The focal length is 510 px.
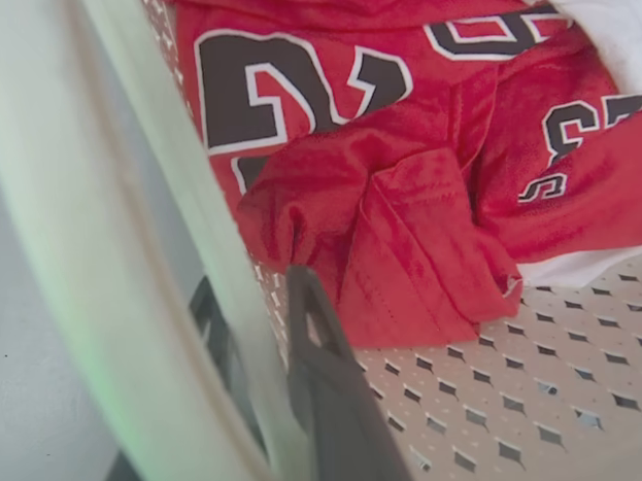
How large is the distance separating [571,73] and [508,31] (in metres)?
0.043

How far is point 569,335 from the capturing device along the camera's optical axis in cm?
23.8

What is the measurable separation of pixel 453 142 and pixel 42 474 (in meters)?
0.427

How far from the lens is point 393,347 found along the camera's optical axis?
24.3 cm

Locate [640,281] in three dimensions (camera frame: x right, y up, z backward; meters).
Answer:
(0.149, -0.019, -0.248)

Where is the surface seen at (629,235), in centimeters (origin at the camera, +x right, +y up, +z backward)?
(14.1, 0.2, -24.4)

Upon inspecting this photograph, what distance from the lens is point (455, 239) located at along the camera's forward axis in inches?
8.96

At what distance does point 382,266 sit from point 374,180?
1.50 inches

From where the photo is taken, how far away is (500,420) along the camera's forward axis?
0.214 meters

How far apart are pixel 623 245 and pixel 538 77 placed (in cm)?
8.9

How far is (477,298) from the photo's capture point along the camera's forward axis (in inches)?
9.16

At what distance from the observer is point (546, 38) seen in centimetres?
21.4

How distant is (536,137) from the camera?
0.227 meters

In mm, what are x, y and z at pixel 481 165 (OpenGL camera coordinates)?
(72, 34, -237)

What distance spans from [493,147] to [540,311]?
8.1cm

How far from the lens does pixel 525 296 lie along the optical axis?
0.833ft

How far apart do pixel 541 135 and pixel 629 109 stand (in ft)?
0.129

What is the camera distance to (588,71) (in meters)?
0.229
